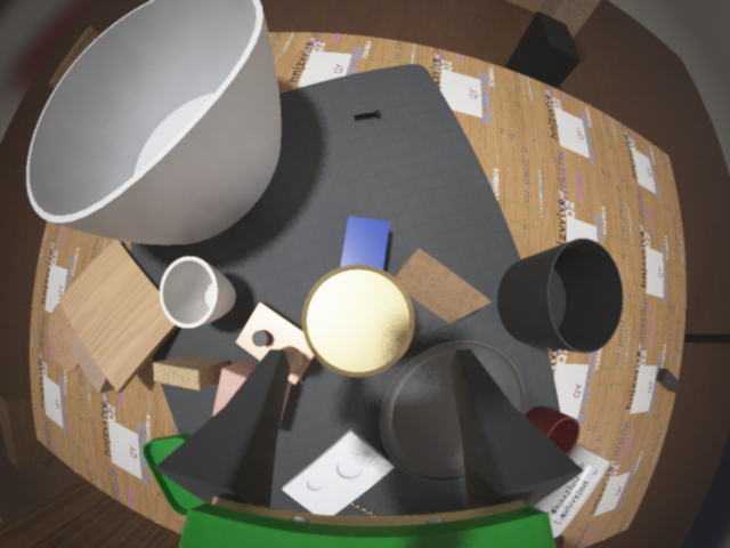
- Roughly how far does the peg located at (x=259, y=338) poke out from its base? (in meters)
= 0.015
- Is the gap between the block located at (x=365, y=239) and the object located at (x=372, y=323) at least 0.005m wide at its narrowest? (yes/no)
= yes
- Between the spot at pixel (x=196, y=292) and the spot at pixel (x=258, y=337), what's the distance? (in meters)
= 0.089
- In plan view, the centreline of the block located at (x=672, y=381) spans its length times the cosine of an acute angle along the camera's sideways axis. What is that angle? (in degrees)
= 31
